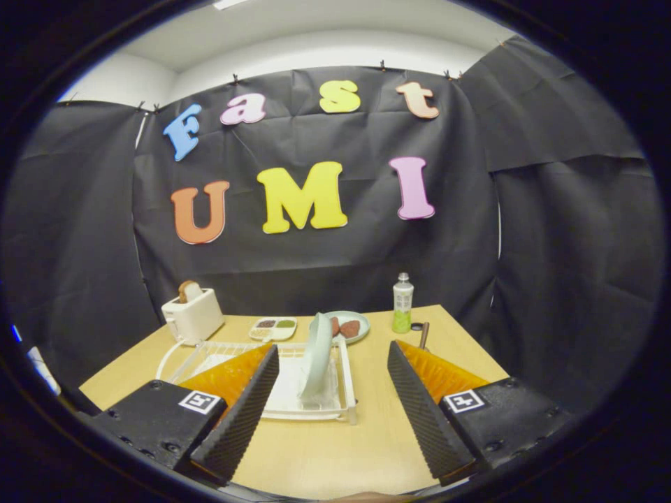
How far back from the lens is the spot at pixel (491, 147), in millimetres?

The spot at pixel (491, 147) lies at roughly 752 millimetres from the camera.

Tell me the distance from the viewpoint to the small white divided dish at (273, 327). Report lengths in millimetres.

In camera coordinates, the small white divided dish at (273, 327) has a depth of 715 millimetres.

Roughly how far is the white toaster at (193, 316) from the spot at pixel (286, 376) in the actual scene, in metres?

Taking depth into account, the white toaster at (193, 316) and the spot at pixel (286, 376) are 0.366 metres apart.

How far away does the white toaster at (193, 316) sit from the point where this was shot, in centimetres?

The distance from the camera to the white toaster at (193, 316) is 57.0 centimetres.

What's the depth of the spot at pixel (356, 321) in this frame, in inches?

Along the camera's viewing axis, the spot at pixel (356, 321) is 28.1 inches out.

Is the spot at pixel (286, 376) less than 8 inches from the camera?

no

